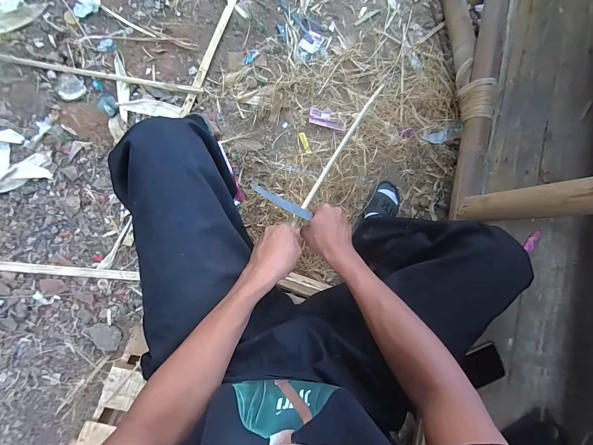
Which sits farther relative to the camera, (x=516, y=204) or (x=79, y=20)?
(x=79, y=20)

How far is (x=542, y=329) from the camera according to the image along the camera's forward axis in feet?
2.075

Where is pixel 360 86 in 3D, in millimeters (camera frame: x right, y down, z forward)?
(211, -446, 894)

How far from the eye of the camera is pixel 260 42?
85.2cm

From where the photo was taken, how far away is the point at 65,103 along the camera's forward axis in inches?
29.98

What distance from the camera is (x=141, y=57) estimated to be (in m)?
0.800

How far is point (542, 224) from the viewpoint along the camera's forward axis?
0.652 m

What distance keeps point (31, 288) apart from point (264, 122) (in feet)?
2.589

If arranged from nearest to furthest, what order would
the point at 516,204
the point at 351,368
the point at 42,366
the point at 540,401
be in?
the point at 351,368 < the point at 516,204 < the point at 540,401 < the point at 42,366

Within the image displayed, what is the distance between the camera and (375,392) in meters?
0.366

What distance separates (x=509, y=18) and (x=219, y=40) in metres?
0.779

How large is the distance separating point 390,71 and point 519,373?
91.0 cm

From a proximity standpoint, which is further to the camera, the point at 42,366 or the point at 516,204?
the point at 42,366

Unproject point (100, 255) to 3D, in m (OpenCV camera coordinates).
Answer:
(-0.548, 0.091, 0.762)

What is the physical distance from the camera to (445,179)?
0.877 m

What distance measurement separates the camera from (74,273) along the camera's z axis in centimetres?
74.3

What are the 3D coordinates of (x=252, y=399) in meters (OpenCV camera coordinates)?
(-0.049, 0.199, 0.306)

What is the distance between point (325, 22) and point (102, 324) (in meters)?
1.145

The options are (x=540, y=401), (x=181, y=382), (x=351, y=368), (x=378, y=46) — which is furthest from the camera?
(x=378, y=46)

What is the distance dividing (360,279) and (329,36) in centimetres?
85.5

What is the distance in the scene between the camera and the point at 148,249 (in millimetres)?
343

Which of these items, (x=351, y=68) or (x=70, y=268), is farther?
(x=351, y=68)

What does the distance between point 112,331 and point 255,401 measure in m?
0.656
